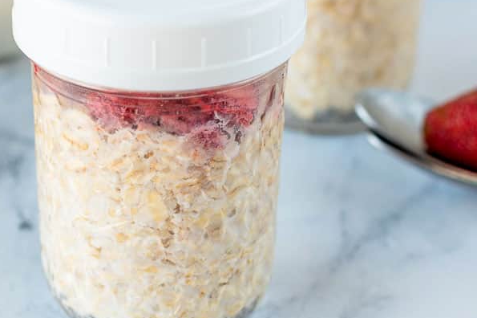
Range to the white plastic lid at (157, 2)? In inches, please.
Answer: 18.4 inches
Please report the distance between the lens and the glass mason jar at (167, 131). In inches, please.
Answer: 18.4 inches
